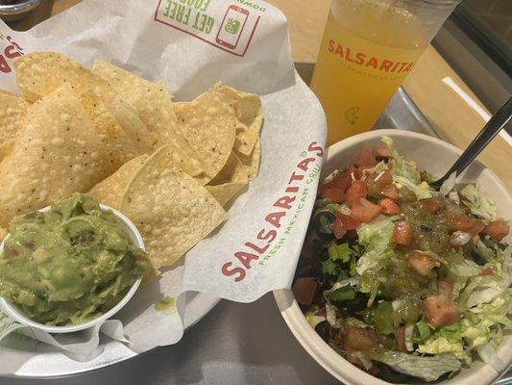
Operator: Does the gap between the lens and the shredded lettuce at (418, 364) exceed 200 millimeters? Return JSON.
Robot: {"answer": true}
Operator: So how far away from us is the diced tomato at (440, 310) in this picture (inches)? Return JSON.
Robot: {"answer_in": 16.2}
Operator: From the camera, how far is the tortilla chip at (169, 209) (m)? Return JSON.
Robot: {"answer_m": 0.452}
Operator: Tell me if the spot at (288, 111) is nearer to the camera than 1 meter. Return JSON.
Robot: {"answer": true}
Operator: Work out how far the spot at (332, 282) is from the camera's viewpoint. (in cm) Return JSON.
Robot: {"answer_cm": 43.5}
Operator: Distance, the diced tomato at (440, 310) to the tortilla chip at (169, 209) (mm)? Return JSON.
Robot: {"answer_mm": 170}
